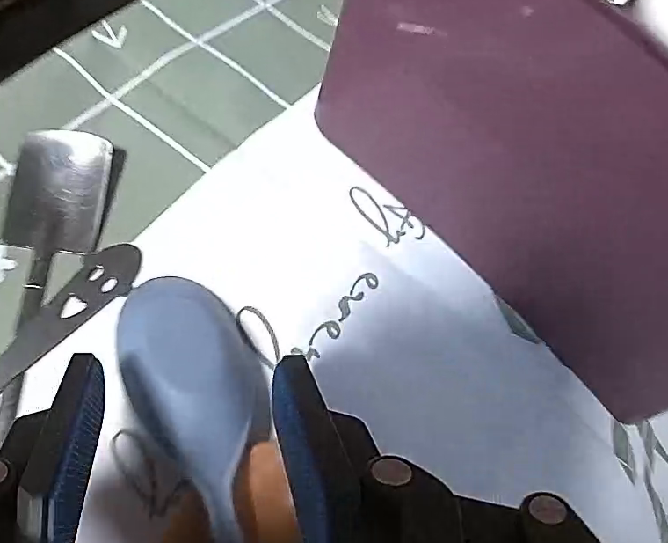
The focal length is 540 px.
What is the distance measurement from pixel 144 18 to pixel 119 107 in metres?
0.054

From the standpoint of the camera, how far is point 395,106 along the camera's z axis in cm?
16.7

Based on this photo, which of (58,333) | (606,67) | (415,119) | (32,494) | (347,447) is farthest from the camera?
(415,119)

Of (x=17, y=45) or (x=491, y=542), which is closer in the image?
(x=491, y=542)

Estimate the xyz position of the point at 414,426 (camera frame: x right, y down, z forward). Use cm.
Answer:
(2.5, 4.5, 15.5)

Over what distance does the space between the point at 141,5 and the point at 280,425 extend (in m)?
0.187

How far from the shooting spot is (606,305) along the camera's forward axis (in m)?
0.156

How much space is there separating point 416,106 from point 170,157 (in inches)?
3.28

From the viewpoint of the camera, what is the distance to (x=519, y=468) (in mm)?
157

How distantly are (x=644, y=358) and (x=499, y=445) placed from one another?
56 mm

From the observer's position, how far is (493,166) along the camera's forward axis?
157 millimetres

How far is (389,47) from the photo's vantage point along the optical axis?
6.06 inches

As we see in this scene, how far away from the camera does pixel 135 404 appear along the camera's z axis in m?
0.132

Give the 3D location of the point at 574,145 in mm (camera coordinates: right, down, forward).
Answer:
(67, -31, 133)

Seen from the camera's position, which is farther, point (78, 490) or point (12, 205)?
point (12, 205)

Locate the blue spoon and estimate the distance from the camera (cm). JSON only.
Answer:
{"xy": [192, 382], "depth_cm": 12.6}

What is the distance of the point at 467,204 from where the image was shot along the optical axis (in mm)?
172

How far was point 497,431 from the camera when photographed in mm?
161

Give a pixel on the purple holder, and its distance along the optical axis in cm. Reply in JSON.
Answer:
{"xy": [569, 179], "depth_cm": 14.1}
